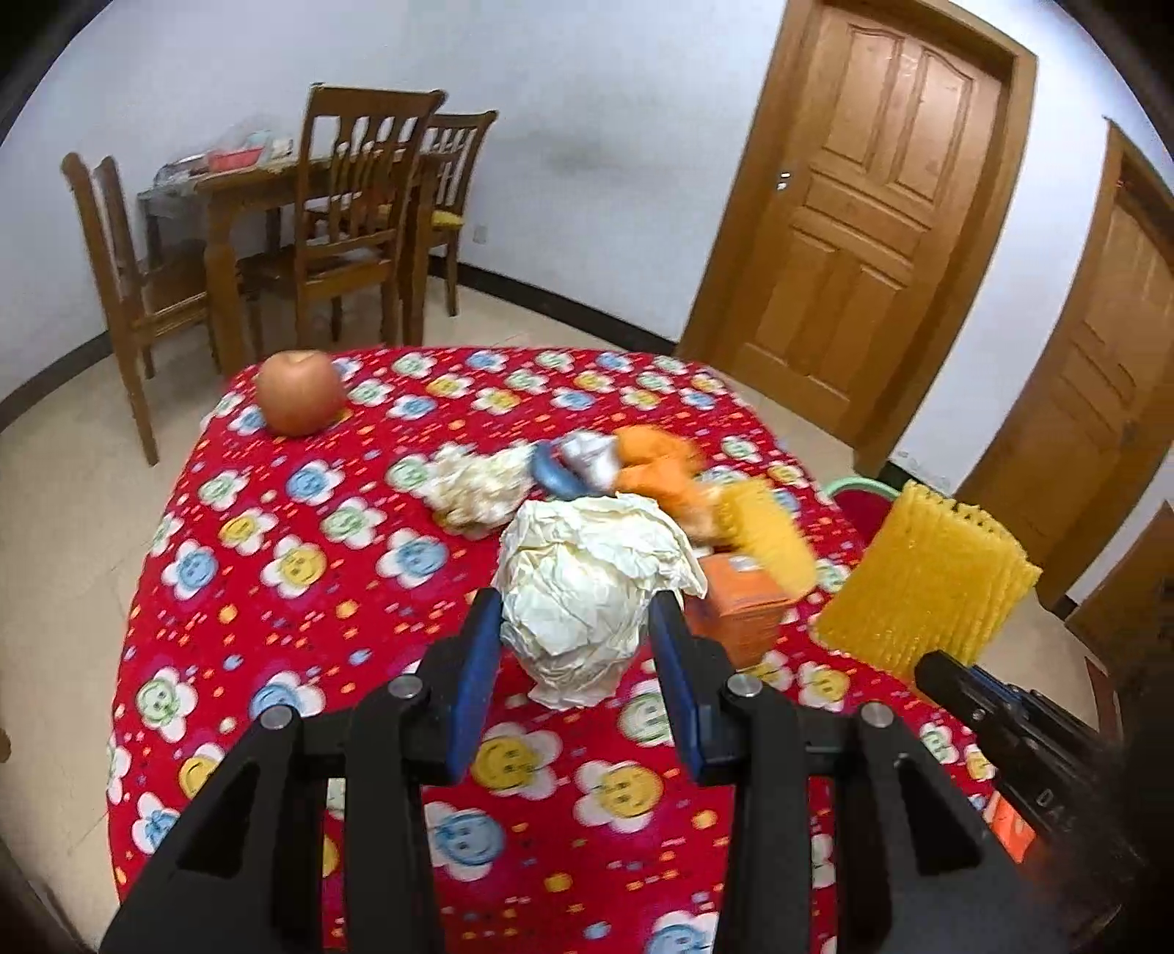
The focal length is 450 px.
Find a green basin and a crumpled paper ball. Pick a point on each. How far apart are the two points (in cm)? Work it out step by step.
Green basin: at (856, 484), depth ≈ 47.3 cm
Crumpled paper ball: at (587, 580), depth ≈ 10.4 cm
Offset in the image plane ≈ 33.0 cm
Depth offset = 47.3 - 10.4 = 36.9 cm
Straight-line distance = √(offset in the image plane² + depth offset²) = √(33.0² + 36.9²) = 49.5 cm
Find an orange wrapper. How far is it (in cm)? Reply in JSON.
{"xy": [661, 469], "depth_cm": 24.7}
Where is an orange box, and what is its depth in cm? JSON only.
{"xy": [741, 610], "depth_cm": 19.6}
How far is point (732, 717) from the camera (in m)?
0.069
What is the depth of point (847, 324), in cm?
153.5
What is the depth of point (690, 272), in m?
1.590
